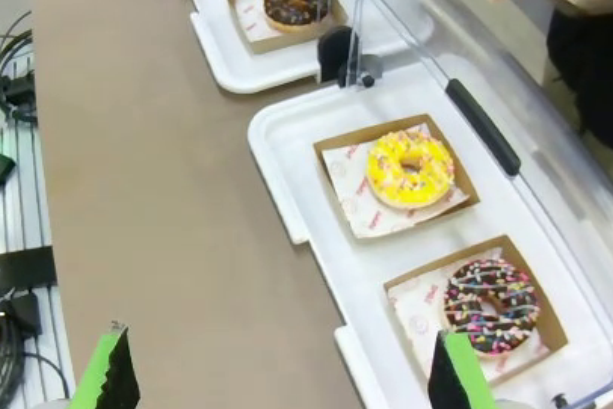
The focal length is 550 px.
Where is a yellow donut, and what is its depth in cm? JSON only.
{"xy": [409, 163], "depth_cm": 57.8}
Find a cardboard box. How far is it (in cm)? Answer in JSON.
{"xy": [415, 295], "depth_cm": 50.3}
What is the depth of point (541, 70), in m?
1.841
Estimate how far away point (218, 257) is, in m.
0.566
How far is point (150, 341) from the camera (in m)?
0.521
